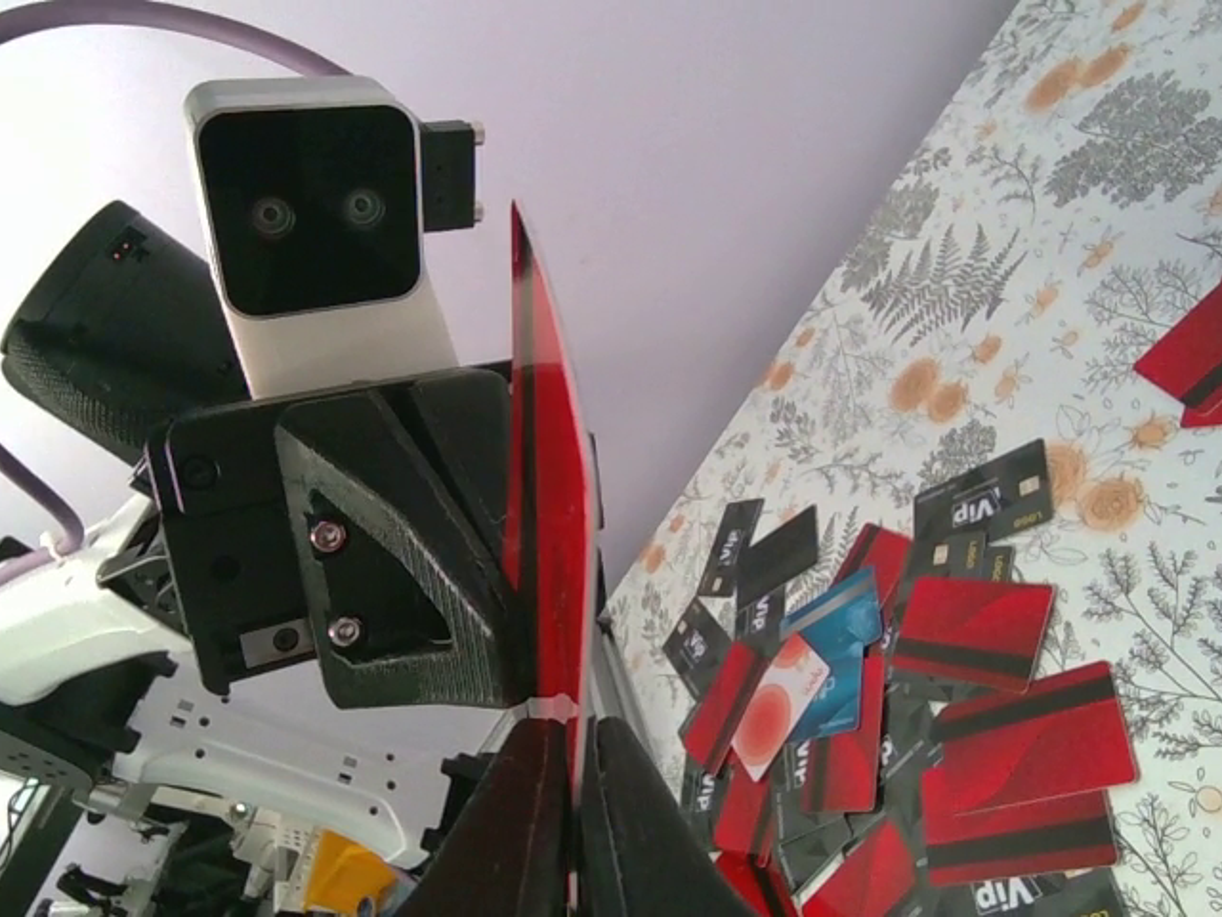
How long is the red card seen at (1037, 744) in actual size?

approx. 8.7 cm

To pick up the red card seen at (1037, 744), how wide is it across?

approx. 4.6 cm

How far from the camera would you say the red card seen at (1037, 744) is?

approx. 36.0 cm

